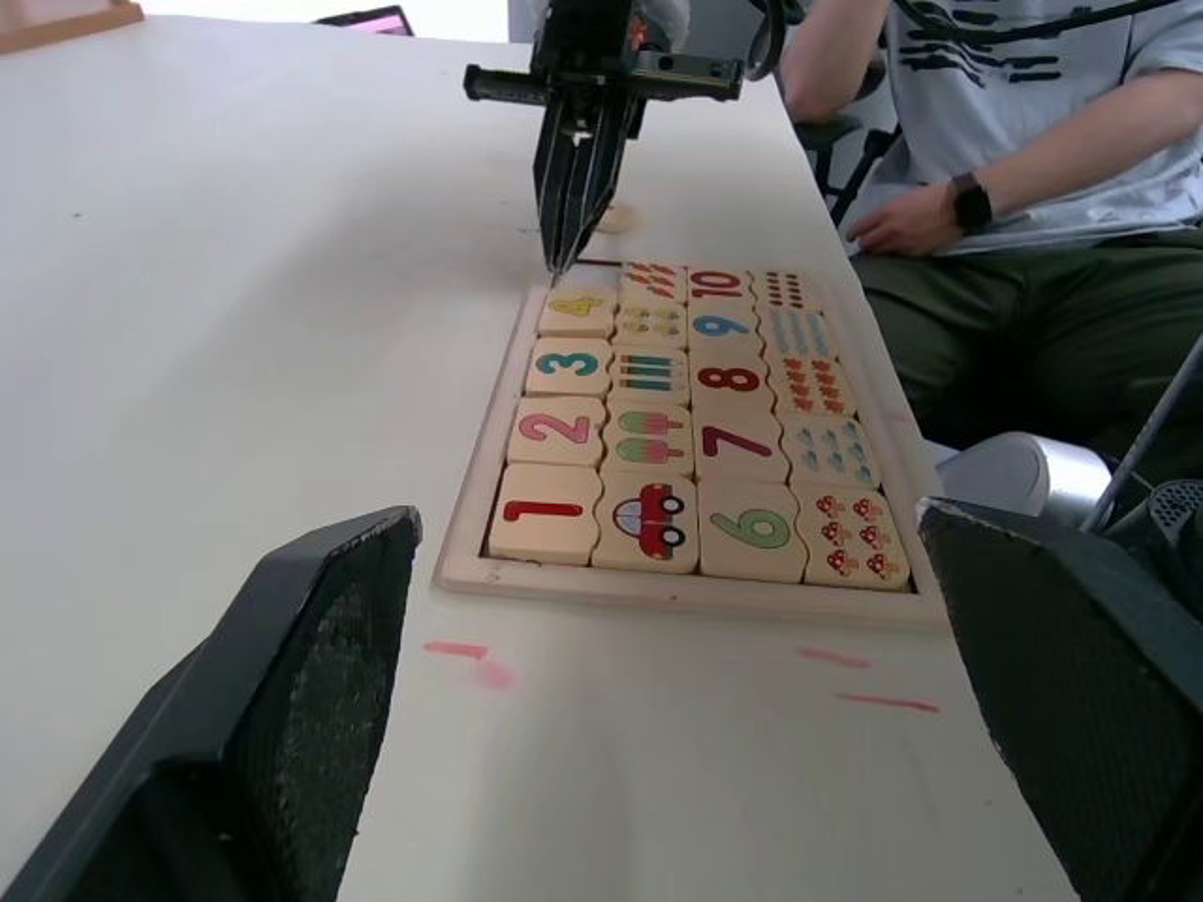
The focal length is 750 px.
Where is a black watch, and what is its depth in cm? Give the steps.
Position in the image: (970, 202)
Edge pixels: (967, 173), (976, 230)
Size in the image = √((976 - 967)² + (230 - 173)²) = 58 px
Real size ≈ 6.8 cm
Depth = focal length × real size / size in the image = 750 × 6.8 / 58 = 87.9 cm
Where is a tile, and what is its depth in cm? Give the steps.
Position in the image: (546, 525)
Edge pixels: (495, 510), (593, 517)
Size in the image = √((593 - 495)² + (517 - 510)²) = 98 px
Real size ≈ 2.7 cm
Depth = focal length × real size / size in the image = 750 × 2.7 / 98 = 20.7 cm
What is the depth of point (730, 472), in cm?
22.3
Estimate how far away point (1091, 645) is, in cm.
6.8
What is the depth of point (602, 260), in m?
0.341
